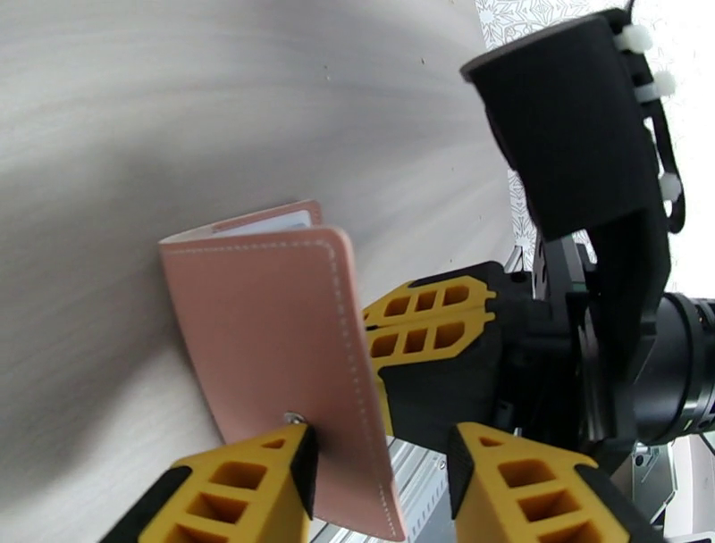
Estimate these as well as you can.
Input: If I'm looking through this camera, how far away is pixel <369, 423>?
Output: 3.1 inches
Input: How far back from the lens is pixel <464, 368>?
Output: 3.9 inches
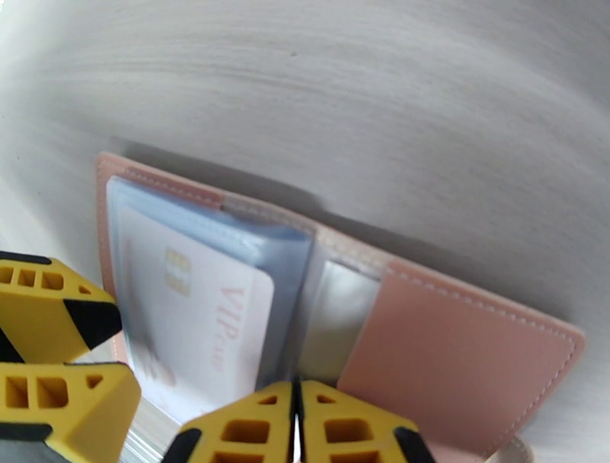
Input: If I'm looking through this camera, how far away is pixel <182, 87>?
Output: 3.1 inches
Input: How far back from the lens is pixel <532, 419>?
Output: 2.5 inches
